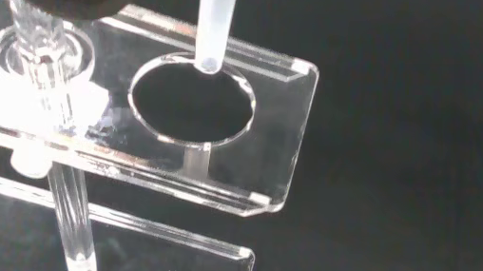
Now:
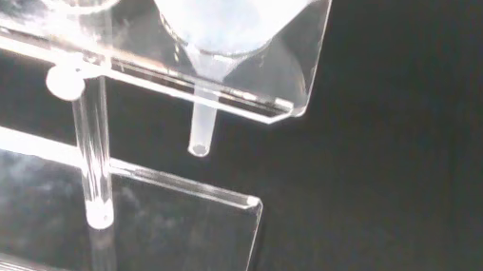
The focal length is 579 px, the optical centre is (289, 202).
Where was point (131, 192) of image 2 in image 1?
[117, 243]
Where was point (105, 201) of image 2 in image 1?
[87, 256]
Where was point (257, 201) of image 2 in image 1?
[249, 252]
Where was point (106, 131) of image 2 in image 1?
[83, 195]
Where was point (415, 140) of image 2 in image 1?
[417, 182]
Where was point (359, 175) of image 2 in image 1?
[358, 221]
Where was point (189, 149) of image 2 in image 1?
hidden
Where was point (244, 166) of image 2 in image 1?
hidden
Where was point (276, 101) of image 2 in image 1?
[251, 196]
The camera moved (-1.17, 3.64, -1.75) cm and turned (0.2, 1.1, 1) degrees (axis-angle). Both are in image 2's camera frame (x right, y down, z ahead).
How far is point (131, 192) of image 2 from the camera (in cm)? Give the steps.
Same point in image 1: (117, 243)
Lens distortion: small
Corrected for the turn = (117, 243) rotated by (-0.2, -1.1, -1) degrees = (106, 248)
Shift in y = 248 - 192 = 56 px
Pixels from centre = 248 - 202 = 46 px
Depth = (focal length × move down - pixels from centre × move ahead) / shift = (579 × 3.64 - 46 × (-1.75)) / 56 = (2107.56 - (-80.5)) / 56 = 2188.06 / 56 = 39.1 cm
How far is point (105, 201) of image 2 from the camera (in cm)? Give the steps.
Same point in image 1: (87, 256)
Lens distortion: small
Corrected for the turn = (87, 256) rotated by (-0.2, -1.1, -1) degrees = (75, 262)
Shift in y = 262 - 201 = 61 px
Pixels from centre = 262 - 202 = 60 px
Depth = (focal length × move down - pixels from centre × move ahead) / shift = (579 × 3.64 - 60 × (-1.75)) / 61 = (2107.56 - (-105)) / 61 = 2212.56 / 61 = 36.3 cm
